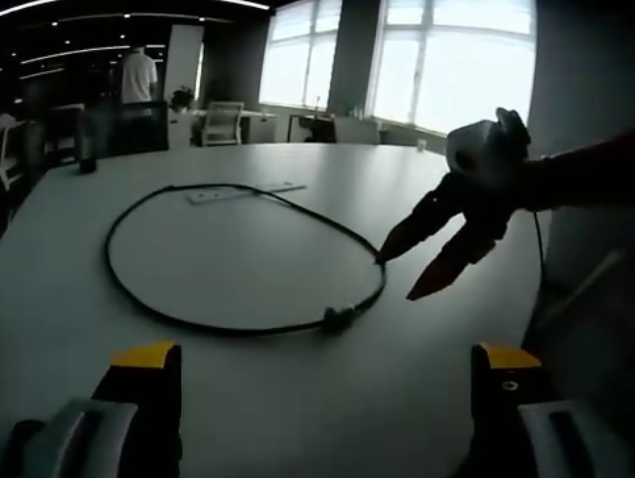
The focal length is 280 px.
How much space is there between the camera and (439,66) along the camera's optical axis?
7.195 feet

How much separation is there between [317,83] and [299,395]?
167.02 inches

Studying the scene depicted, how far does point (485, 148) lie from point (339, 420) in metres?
0.256

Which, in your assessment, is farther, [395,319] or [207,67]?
[207,67]

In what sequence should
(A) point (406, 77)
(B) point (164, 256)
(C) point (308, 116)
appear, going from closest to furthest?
1. (B) point (164, 256)
2. (A) point (406, 77)
3. (C) point (308, 116)

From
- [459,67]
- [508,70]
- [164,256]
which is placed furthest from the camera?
[459,67]

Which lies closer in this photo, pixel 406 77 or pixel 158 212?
pixel 158 212

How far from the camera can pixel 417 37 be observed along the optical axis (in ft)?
7.450

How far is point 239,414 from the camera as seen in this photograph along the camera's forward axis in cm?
17.9

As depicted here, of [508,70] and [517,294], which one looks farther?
[508,70]

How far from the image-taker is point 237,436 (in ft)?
0.528

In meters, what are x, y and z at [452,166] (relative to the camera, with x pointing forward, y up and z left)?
(0.251, 0.072, -0.137)

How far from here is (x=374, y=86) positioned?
9.478ft

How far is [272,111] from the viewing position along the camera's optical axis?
462.2 centimetres

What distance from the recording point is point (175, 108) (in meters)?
3.276

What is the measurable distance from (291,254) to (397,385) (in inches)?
9.45

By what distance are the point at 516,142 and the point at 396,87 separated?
3025mm

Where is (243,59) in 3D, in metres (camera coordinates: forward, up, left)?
(5.161, 3.972, 1.686)

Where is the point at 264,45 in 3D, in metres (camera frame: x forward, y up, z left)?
(4.484, 3.797, 1.074)

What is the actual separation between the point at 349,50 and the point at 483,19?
1806 millimetres

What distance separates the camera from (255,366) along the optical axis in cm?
22.4

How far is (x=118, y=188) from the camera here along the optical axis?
0.548m

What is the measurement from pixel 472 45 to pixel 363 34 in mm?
1453
